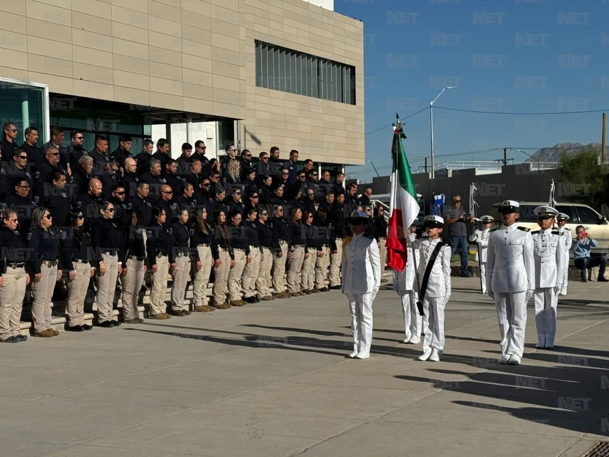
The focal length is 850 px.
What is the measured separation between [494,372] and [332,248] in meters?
10.8

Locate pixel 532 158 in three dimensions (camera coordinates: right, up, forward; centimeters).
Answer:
(2007, 617, 7461)

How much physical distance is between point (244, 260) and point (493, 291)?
7.70 m

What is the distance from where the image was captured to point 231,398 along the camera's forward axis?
8707 mm

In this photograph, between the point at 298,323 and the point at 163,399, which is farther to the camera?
the point at 298,323

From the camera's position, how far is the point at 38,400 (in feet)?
28.5

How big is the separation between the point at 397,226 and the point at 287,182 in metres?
8.81

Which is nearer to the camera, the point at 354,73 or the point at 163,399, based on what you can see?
the point at 163,399

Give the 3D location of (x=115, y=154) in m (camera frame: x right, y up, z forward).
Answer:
(-3.65, 1.44, 16.31)

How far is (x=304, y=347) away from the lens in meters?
12.1

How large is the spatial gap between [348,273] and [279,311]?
18.0ft

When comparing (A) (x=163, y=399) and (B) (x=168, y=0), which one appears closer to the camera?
(A) (x=163, y=399)

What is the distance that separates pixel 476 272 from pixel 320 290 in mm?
5803

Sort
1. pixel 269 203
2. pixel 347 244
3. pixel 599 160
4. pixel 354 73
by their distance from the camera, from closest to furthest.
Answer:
pixel 347 244
pixel 269 203
pixel 354 73
pixel 599 160

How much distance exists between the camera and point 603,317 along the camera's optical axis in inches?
600

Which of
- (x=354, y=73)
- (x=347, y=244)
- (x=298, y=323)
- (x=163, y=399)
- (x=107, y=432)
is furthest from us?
(x=354, y=73)

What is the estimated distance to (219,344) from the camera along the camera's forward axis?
12.5 metres

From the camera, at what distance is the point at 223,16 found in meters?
23.2

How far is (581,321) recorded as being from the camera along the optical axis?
583 inches

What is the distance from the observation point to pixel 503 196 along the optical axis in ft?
177

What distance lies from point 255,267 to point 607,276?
1017 cm

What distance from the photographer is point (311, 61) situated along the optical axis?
38877mm

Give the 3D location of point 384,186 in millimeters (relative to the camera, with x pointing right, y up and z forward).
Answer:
(6938, 3654, 73163)
